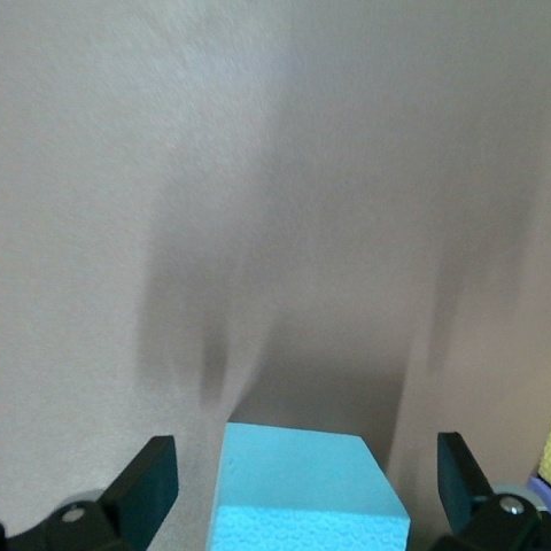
Work out how far the light blue block is from the camera's viewpoint. Roughly is fine.
5 inches.
